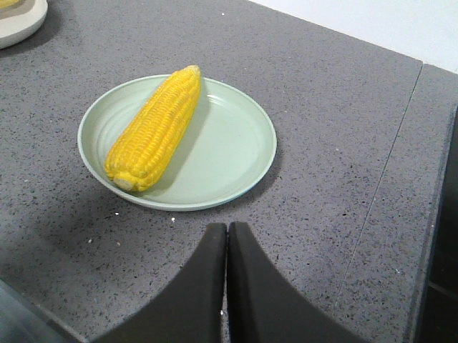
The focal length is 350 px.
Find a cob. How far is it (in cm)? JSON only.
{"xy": [139, 157], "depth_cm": 30.3}
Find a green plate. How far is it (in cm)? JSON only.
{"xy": [225, 153], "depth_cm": 36.9}
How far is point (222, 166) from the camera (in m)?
0.357
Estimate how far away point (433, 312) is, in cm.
28.2
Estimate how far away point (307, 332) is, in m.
0.061
